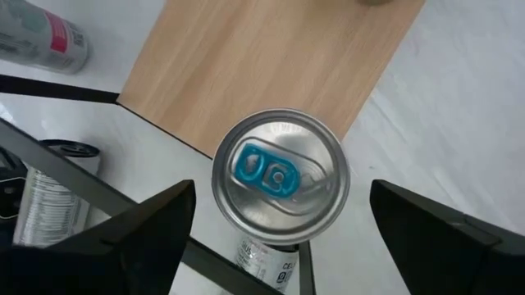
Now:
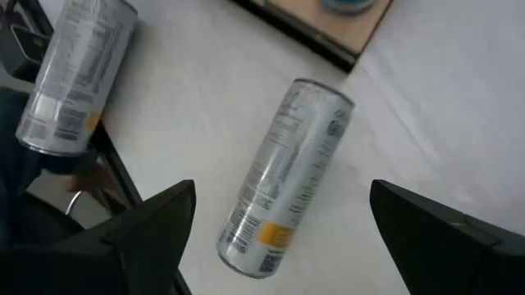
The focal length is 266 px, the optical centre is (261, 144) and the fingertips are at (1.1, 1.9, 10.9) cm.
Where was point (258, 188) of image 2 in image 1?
out of view
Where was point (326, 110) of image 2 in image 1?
[274, 265]
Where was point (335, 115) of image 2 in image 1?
[283, 268]
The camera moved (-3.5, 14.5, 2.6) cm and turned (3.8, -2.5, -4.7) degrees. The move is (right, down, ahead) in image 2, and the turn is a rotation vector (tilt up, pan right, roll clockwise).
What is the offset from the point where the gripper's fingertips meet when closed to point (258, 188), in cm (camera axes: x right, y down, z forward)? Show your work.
Match in image 1: out of view, so can't triangulate
Depth by eye ~ 20.2 cm
Right of the camera = (x - centre x) * depth / focal length = (258 - 261) * 20.2 / 266 = -0.2 cm
Down from the camera = (y - centre y) * depth / focal length = (188 - 144) * 20.2 / 266 = 3.3 cm
Offset = (right, down, depth) - fingertips = (-0.2, 3.3, 20.2) - (1.1, 1.9, 10.9) = (-1.3, 1.4, 9.3) cm
Would closing now pinch that exact spot? no
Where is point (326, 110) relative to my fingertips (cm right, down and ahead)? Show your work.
Match in image 1: (274, 265)
Lens distortion: small
With the camera's turn undone = (274, 265) rotated by (-3.8, 2.5, 4.7) degrees = (275, 288)
Parallax in y = 288 - 110 = 178 px
Pixels from centre = 288 - 144 = 144 px
Depth = (focal length * move down - pixels from centre * move ahead) / parallax = (266 * 14.5 - 144 * 2.6) / 178 = (3857 - 374.4) / 178 = 3482.6 / 178 = 19.6 cm
Right of the camera = (x - centre x) * depth / focal length = (326 - 261) * 19.6 / 266 = 4.8 cm
Down from the camera = (y - centre y) * depth / focal length = (110 - 144) * 19.6 / 266 = -2.5 cm
Offset = (right, down, depth) - fingertips = (4.8, -2.5, 19.6) - (1.1, 1.9, 10.9) = (3.7, -4.4, 8.7) cm
Would closing now pinch that exact spot? no
